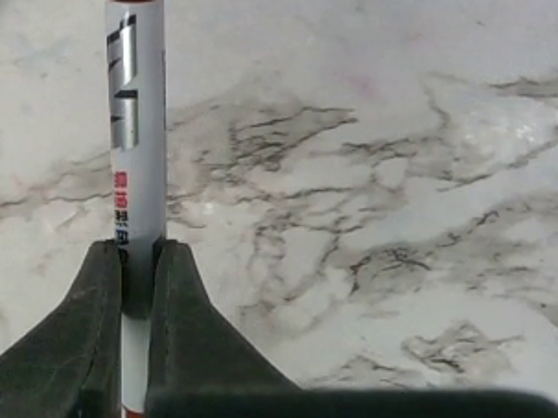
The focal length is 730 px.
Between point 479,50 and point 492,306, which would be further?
point 492,306

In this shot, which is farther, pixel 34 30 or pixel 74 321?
pixel 34 30

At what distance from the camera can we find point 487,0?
0.679 ft

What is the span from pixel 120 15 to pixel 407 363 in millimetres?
175

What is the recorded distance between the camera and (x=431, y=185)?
0.750 feet

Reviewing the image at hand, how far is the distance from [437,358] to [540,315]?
3.5 cm

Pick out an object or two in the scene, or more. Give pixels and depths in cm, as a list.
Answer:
- white marker [131, 69]: 11.9 cm

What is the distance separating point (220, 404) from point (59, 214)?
8.83 inches

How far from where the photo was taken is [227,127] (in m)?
0.23

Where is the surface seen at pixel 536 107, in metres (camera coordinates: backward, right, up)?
(-0.216, 0.073, 0.029)

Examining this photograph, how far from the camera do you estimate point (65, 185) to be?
246mm

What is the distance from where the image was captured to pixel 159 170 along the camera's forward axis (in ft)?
0.43

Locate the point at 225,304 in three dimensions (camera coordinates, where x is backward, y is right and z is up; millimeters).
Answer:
(-254, -19, -33)

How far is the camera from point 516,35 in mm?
209

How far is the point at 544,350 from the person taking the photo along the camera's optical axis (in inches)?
9.60

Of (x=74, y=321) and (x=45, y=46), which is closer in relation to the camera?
(x=74, y=321)

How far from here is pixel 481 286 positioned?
0.24m

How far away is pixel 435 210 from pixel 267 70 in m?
0.07
